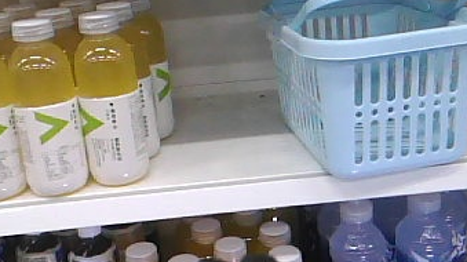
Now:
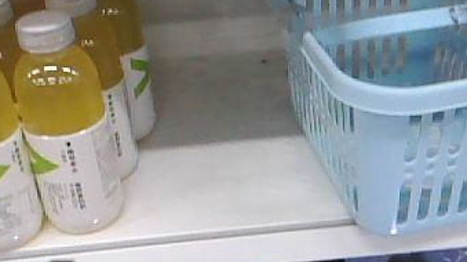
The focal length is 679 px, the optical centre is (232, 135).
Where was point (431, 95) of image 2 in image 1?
[366, 45]
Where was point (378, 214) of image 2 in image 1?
[340, 153]
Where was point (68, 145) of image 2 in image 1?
[111, 105]
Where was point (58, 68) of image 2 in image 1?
[106, 49]
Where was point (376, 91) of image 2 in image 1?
[327, 44]
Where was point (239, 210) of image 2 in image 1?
[238, 171]
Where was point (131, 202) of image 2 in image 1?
[155, 170]
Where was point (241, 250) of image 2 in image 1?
[239, 194]
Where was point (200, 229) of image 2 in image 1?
[207, 181]
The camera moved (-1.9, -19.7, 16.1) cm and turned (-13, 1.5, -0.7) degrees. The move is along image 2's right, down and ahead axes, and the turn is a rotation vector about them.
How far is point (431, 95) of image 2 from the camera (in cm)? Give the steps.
Match in image 1: (366, 45)
Lens distortion: small
With the camera's turn undone = (366, 45) rotated by (13, -1.5, 0.7) degrees = (357, -117)
Parallax in y = -117 - 95 = -212 px
Pixels from centre = -117 - 135 = -252 px
Depth = (focal length · move down - pixels from centre · move ahead) / parallax = (679 · (-19.7) - (-252) · 16.1) / (-212) = (-13376.3 - (-4057.2)) / (-212) = -9319.1 / (-212) = 44.0 cm
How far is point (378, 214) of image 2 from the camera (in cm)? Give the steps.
Match in image 1: (340, 153)
Lens distortion: small
With the camera's turn undone = (340, 153) rotated by (13, -1.5, 0.7) degrees = (324, -1)
Parallax in y = -1 - 214 = -215 px
Pixels from centre = -1 - 135 = -136 px
Depth = (focal length · move down - pixels from centre · move ahead) / parallax = (679 · (-19.7) - (-136) · 16.1) / (-215) = (-13376.3 - (-2189.6)) / (-215) = -11186.7 / (-215) = 52.0 cm
